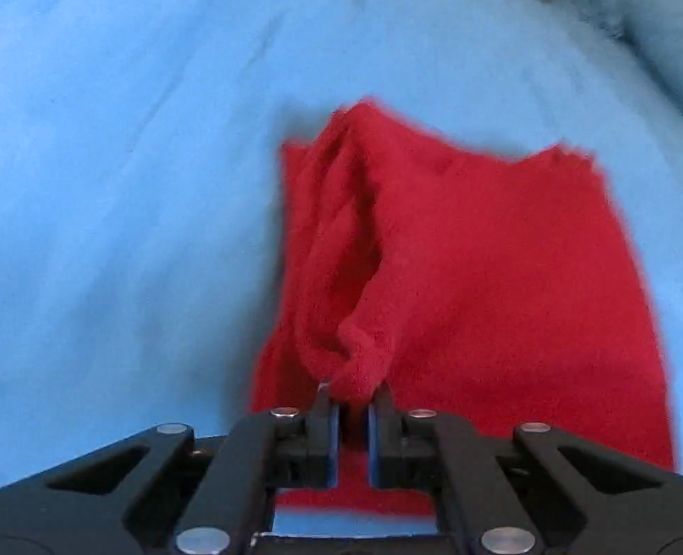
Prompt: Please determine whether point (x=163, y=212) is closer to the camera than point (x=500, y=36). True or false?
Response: true

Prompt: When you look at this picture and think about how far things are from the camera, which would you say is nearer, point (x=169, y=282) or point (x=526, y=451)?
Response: point (x=526, y=451)

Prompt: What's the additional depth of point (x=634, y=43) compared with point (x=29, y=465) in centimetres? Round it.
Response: approximately 86 centimetres

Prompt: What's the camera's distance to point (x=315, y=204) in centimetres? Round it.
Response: approximately 27 centimetres

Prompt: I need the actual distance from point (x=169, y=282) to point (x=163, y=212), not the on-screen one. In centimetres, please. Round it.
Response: approximately 4 centimetres

